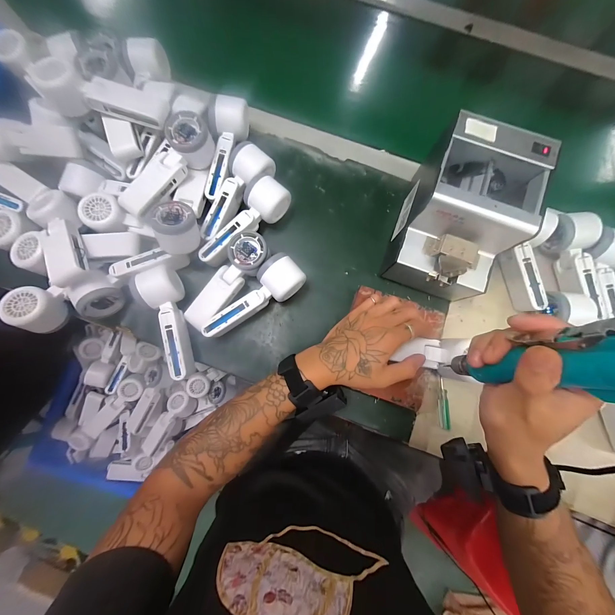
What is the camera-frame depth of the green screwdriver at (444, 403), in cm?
39.3
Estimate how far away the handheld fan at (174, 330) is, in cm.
38.5
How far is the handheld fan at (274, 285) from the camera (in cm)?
39.0
